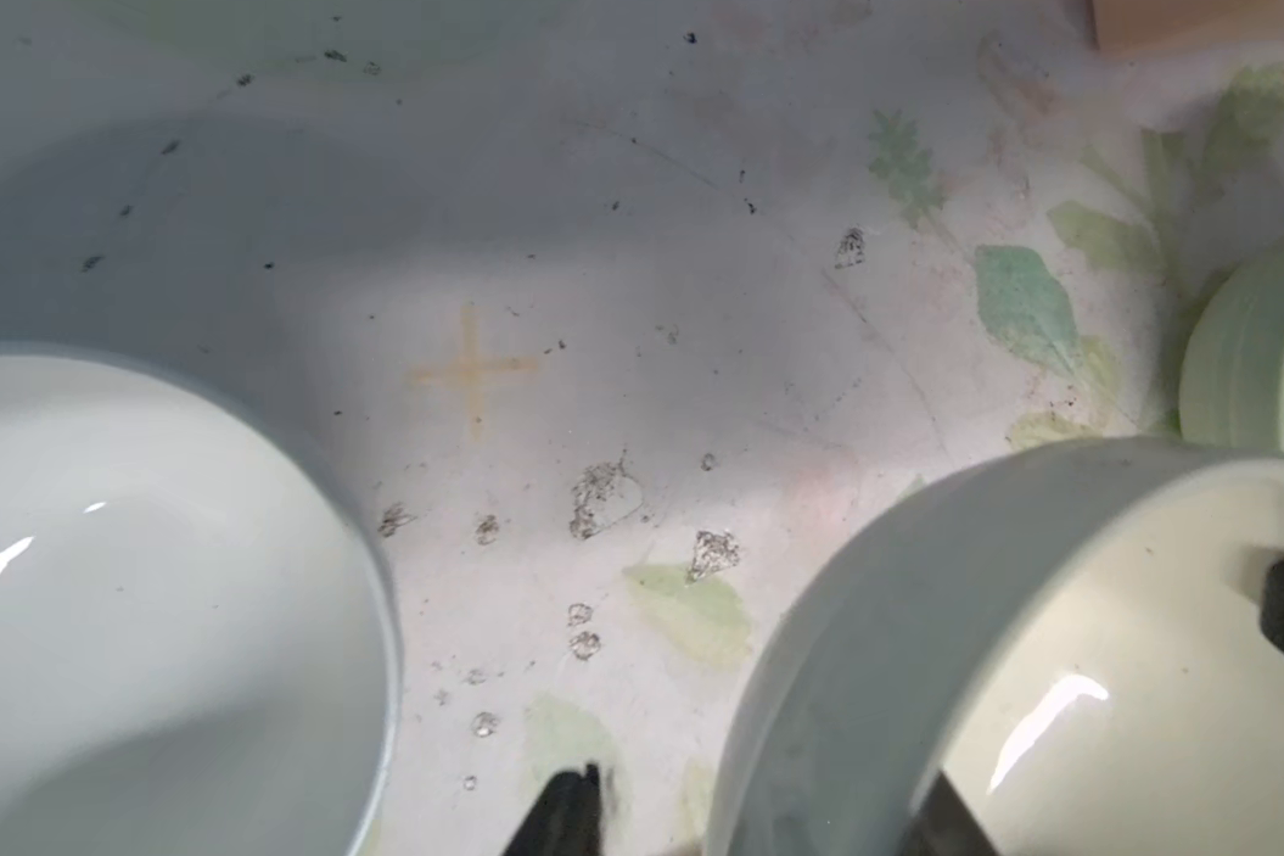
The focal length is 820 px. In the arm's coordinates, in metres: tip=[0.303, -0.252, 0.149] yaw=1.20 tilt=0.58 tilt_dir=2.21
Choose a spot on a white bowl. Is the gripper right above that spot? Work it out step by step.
White bowl: pixel (5, 637)
Where the gripper would land: (747, 778)
Offset right in the image ≈ -0.123 m
Offset up in the image ≈ -0.014 m (measured in the arm's xy plane; from this camera angle, the point appears above the landing spot)
Image right, in the arm's axes = (cos(yaw), sin(yaw)) = (cos(1.20), sin(1.20)) = (0.362, 0.932)
Image up, in the arm's axes = (-sin(yaw), cos(yaw)) = (-0.932, 0.362)
Move = offset right × image right + offset up × image up = -0.123 × (0.362, 0.932) + (-0.014) × (-0.932, 0.362) = (-0.031, -0.120) m
Target = tip + move = (0.303, -0.252) + (-0.031, -0.120) = (0.272, -0.372) m
Distance to move = √((-0.031)² + (-0.120)²) = 0.124 m
Lined up (within 0.02 m)? 0.124 ≥ 0.02, so no
